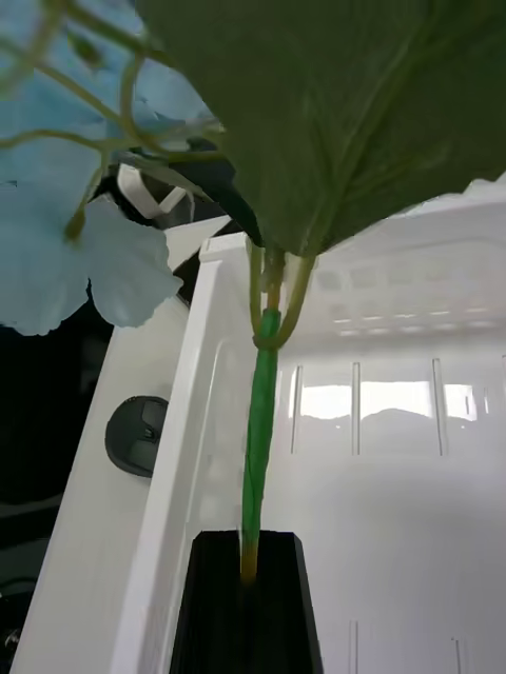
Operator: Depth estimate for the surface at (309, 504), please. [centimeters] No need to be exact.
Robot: Roughly 30 centimeters.
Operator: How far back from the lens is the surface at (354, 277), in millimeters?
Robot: 302 millimeters or so.
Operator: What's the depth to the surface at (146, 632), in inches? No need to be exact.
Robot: It's 8 inches away.
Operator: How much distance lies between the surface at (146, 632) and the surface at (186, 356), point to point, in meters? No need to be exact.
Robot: Somewhere around 0.15 meters.
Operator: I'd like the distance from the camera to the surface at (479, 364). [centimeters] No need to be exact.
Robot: Depth: 31 centimeters.
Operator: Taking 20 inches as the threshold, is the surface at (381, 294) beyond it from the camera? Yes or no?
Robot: no
